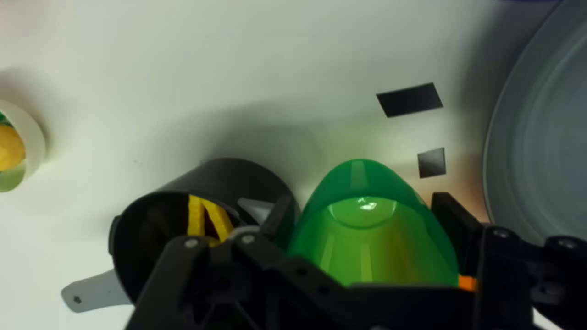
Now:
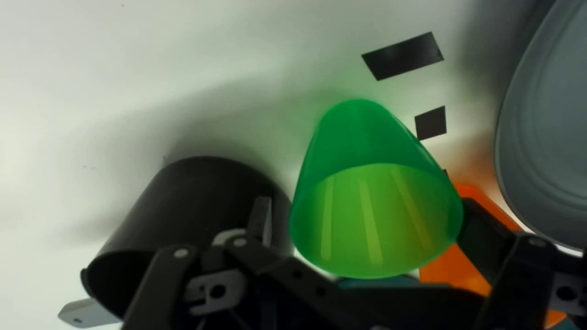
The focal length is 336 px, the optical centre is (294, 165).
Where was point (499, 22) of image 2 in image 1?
[487, 81]
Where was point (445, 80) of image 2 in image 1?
[444, 121]
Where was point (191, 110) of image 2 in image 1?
[233, 122]
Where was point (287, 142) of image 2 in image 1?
[305, 163]
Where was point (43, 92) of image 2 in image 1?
[126, 92]
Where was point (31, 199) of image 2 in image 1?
[80, 185]
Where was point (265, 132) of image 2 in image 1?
[289, 150]
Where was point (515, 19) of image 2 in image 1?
[500, 80]
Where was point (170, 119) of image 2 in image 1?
[215, 127]
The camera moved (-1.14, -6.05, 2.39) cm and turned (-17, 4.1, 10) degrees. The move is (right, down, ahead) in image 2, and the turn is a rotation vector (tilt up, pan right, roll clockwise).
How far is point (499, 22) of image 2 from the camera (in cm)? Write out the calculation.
Match in image 1: (487, 81)
Lens distortion: small
With the camera's turn undone = (487, 81) rotated by (17, -4.1, -10) degrees = (453, -67)
Disparity in y = -67 - 22 = -89 px
Pixels from centre = -67 - 165 = -232 px
Depth = (focal length × move down - pixels from centre × move ahead) / disparity = (336 × (-6.05) - (-232) × 2.39) / (-89) = (-2032.8 - (-554.48)) / (-89) = -1478.32 / (-89) = 16.6 cm
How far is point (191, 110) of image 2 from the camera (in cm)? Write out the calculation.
Match in image 1: (233, 122)
Lens distortion: small
With the camera's turn undone = (233, 122) rotated by (17, -4.1, -10) degrees = (185, 27)
Disparity in y = 27 - 110 = -83 px
Pixels from centre = 27 - 165 = -138 px
Depth = (focal length × move down - pixels from centre × move ahead) / disparity = (336 × (-6.05) - (-138) × 2.39) / (-83) = (-2032.8 - (-329.82)) / (-83) = -1702.98 / (-83) = 20.5 cm
